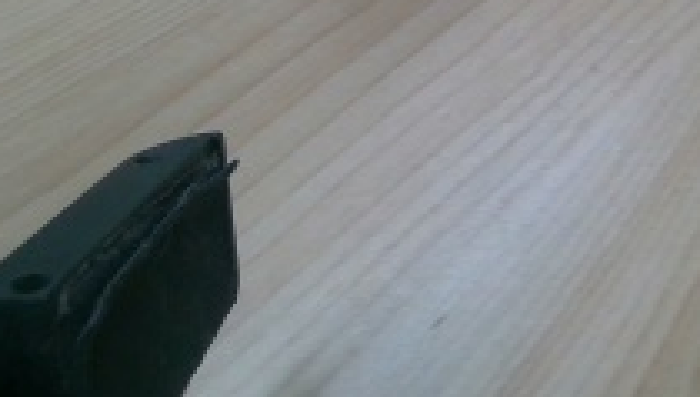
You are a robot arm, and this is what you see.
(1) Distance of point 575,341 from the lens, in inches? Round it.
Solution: 6 in
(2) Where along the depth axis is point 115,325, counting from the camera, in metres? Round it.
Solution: 0.07 m
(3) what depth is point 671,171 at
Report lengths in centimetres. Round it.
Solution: 17 cm
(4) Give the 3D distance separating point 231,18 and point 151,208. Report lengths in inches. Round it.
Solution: 5 in
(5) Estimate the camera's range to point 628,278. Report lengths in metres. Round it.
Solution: 0.16 m
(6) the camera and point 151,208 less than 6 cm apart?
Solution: no
